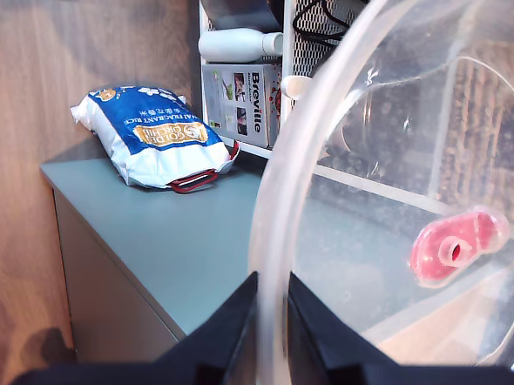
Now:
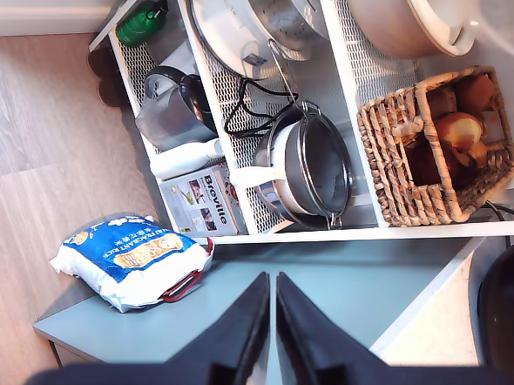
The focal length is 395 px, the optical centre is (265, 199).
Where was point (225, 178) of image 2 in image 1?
[273, 83]
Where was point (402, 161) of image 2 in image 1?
[493, 131]
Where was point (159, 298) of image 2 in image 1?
[168, 184]
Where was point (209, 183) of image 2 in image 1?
[255, 82]
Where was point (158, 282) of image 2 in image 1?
[171, 168]
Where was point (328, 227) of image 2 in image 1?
[367, 175]
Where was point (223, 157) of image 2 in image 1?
[280, 57]
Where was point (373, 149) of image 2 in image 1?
[463, 104]
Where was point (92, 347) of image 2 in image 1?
[87, 210]
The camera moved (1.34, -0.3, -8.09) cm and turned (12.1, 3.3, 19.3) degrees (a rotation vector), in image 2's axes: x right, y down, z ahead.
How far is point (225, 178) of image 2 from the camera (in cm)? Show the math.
Match in image 1: (273, 83)
Lens distortion: small
With the camera's turn undone = (273, 83) rotated by (-12.1, -3.3, -19.3) degrees = (227, 175)
Parallax in y = 175 - 178 = -3 px, too small to triangulate
Depth ≈ 92.8 cm
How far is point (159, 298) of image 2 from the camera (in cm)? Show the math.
Match in image 1: (168, 184)
Lens distortion: small
With the camera's turn undone = (168, 184) rotated by (-12.1, -3.3, -19.3) degrees = (156, 305)
Parallax in y = 305 - 298 = 7 px, too small to triangulate
Depth ≈ 86.7 cm
